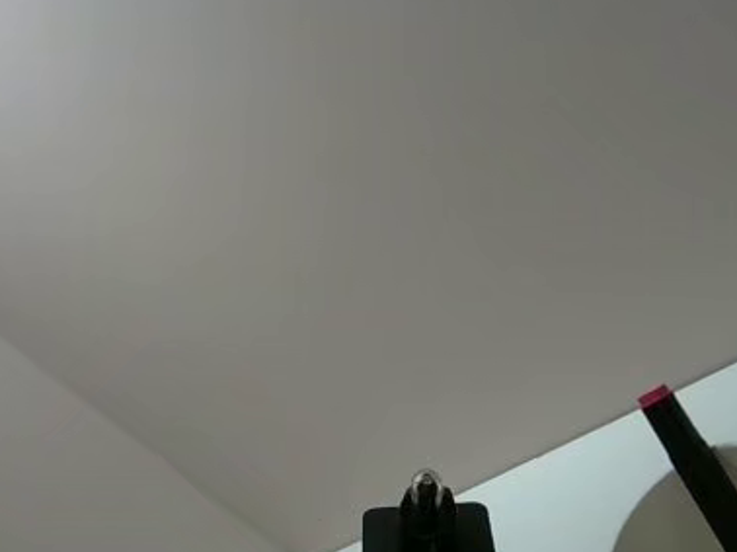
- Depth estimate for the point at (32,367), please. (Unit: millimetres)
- 875 millimetres
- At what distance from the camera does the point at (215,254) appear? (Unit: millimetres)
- 674 millimetres
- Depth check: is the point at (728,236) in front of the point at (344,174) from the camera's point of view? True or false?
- true
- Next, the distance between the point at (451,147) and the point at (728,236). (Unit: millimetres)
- 190 millimetres
